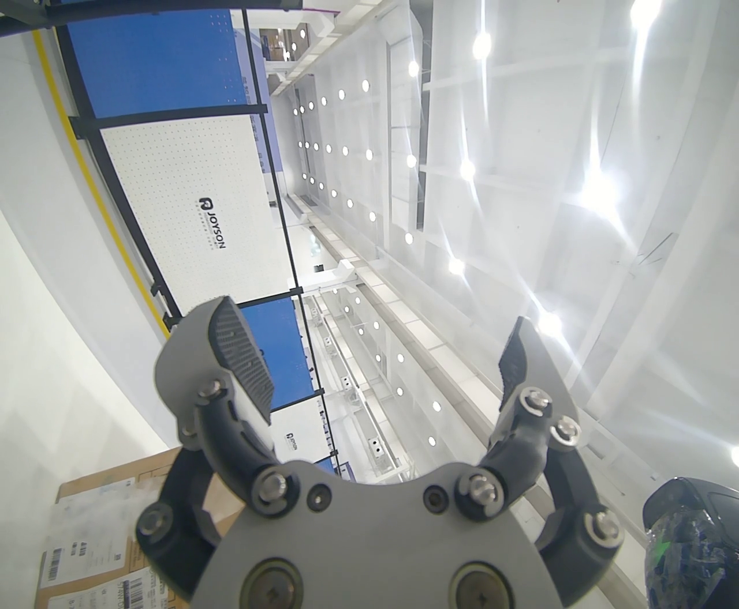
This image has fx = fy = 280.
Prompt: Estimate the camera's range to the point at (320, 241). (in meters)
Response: 8.851

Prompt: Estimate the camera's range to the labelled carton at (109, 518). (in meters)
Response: 0.278

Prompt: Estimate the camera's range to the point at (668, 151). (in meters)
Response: 2.422

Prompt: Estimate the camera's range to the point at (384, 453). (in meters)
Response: 6.307

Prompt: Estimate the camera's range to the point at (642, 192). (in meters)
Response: 2.751

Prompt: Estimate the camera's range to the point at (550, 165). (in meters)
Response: 3.480

